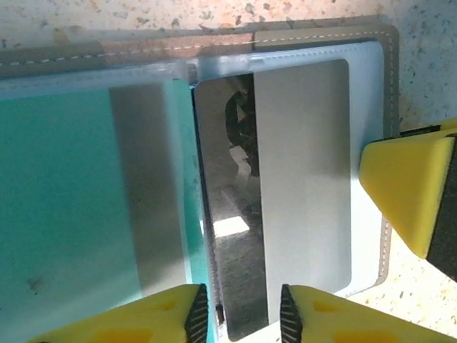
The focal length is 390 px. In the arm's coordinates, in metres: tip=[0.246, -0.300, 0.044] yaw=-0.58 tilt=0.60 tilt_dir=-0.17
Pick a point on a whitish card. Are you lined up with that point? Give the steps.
Whitish card: at (303, 183)
Where the gripper would land, going straight down: (189, 250)
Offset right in the image ≈ 0.043 m
Offset up in the image ≈ 0.015 m
Image right, in the arm's axes = (cos(yaw), sin(yaw)) = (cos(-0.58), sin(-0.58)) = (0.836, -0.548)
Image up, in the arm's axes = (-sin(yaw), cos(yaw)) = (0.548, 0.836)
Move = offset right · image right + offset up · image up = 0.043 · (0.836, -0.548) + 0.015 · (0.548, 0.836) = (0.044, -0.011) m
Goal = tip + move = (0.246, -0.300) + (0.044, -0.011) = (0.290, -0.311) m
Distance to move = √(0.044² + (-0.011)²) = 0.045 m
Lined up (within 0.02 m)? 0.045 ≥ 0.02, so no
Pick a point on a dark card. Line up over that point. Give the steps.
Dark card: at (230, 222)
Where the gripper would land, going straight down: (189, 250)
Offset right in the image ≈ 0.014 m
Offset up in the image ≈ 0.006 m
Image right, in the arm's axes = (cos(yaw), sin(yaw)) = (cos(-0.58), sin(-0.58)) = (0.836, -0.548)
Image up, in the arm's axes = (-sin(yaw), cos(yaw)) = (0.548, 0.836)
Move = offset right · image right + offset up · image up = 0.014 · (0.836, -0.548) + 0.006 · (0.548, 0.836) = (0.015, -0.003) m
Goal = tip + move = (0.246, -0.300) + (0.015, -0.003) = (0.261, -0.303) m
Distance to move = √(0.015² + (-0.003)²) = 0.015 m
Lined up before the move (within 0.02 m)? 0.015 < 0.02, so yes
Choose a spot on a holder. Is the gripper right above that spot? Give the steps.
Holder: at (319, 37)
Where the gripper would land, going straight down: (189, 250)
Offset right in the image ≈ 0.048 m
Offset up in the image ≈ 0.064 m
Image right, in the arm's axes = (cos(yaw), sin(yaw)) = (cos(-0.58), sin(-0.58)) = (0.836, -0.548)
Image up, in the arm's axes = (-sin(yaw), cos(yaw)) = (0.548, 0.836)
Move = offset right · image right + offset up · image up = 0.048 · (0.836, -0.548) + 0.064 · (0.548, 0.836) = (0.075, 0.027) m
Goal = tip + move = (0.246, -0.300) + (0.075, 0.027) = (0.321, -0.273) m
Distance to move = √(0.075² + 0.027²) = 0.080 m
Lined up (within 0.02 m)? 0.080 ≥ 0.02, so no
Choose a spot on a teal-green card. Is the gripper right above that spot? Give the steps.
Teal-green card: at (20, 212)
Where the gripper would land, going straight down: (189, 250)
Offset right in the image ≈ -0.043 m
Offset up in the image ≈ 0.021 m
Image right, in the arm's axes = (cos(yaw), sin(yaw)) = (cos(-0.58), sin(-0.58)) = (0.836, -0.548)
Image up, in the arm's axes = (-sin(yaw), cos(yaw)) = (0.548, 0.836)
Move = offset right · image right + offset up · image up = -0.043 · (0.836, -0.548) + 0.021 · (0.548, 0.836) = (-0.024, 0.041) m
Goal = tip + move = (0.246, -0.300) + (-0.024, 0.041) = (0.222, -0.259) m
Distance to move = √((-0.024)² + 0.041²) = 0.048 m
Lined up (within 0.02 m)? 0.048 ≥ 0.02, so no
